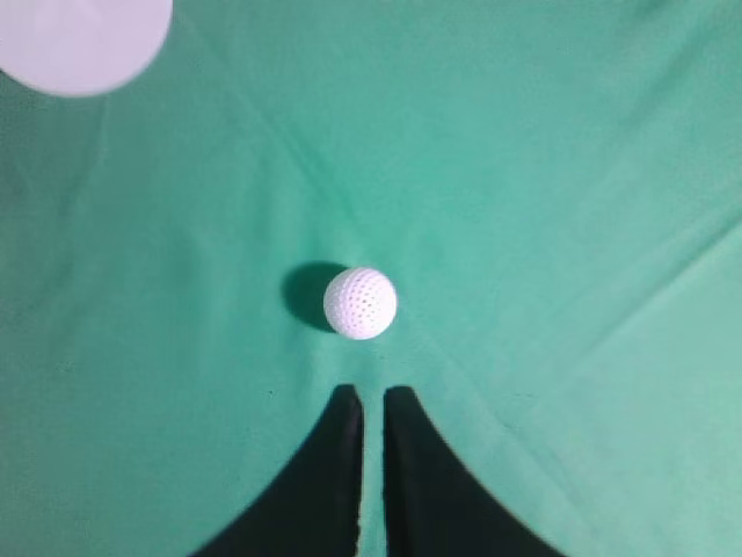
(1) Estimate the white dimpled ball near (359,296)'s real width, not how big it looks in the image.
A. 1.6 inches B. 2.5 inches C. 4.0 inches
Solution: A
